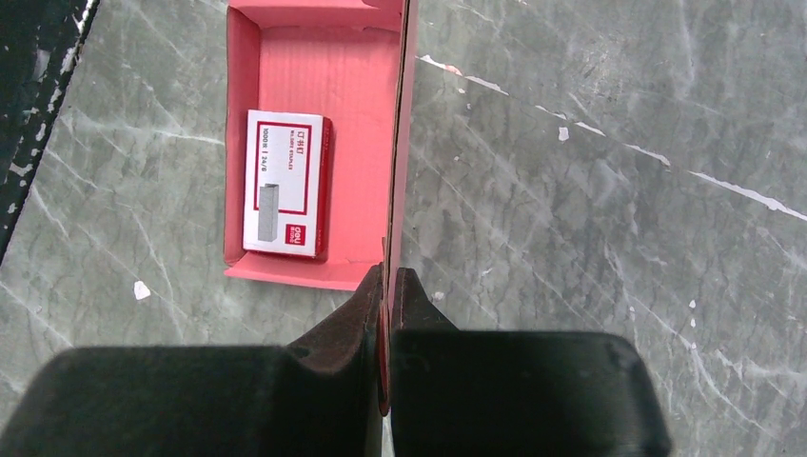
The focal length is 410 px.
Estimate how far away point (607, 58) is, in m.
0.226
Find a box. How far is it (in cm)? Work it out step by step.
Position in the image: (286, 183)
Edge pixels: (282, 255), (290, 113)
Size in the image = sqrt((290 - 282)^2 + (255 - 113)^2) = 142 px
Physical size ≈ 6.8 cm
Depth = focal length * physical size / size in the image = 410 * 6.8 / 142 = 19.6 cm
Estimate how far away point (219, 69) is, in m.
0.218
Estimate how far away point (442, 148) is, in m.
0.224
